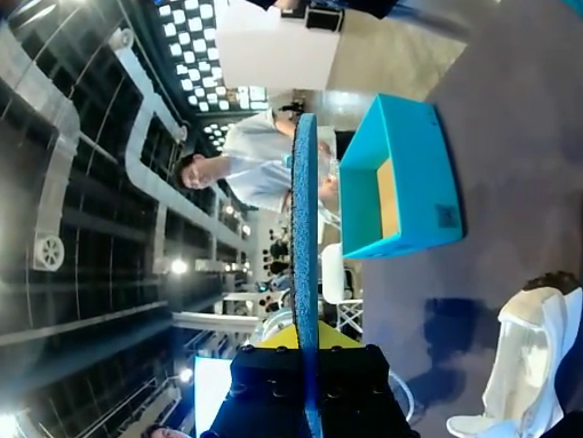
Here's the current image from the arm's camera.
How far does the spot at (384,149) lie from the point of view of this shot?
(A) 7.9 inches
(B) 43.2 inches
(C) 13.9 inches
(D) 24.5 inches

D

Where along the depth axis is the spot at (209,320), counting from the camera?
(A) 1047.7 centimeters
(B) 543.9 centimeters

B

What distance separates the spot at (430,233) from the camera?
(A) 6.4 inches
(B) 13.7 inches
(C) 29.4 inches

B

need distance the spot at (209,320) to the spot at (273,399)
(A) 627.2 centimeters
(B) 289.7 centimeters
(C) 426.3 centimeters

A

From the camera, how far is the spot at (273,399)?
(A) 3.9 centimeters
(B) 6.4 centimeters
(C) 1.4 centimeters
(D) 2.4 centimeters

B

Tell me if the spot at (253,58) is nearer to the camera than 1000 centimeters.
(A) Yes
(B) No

A

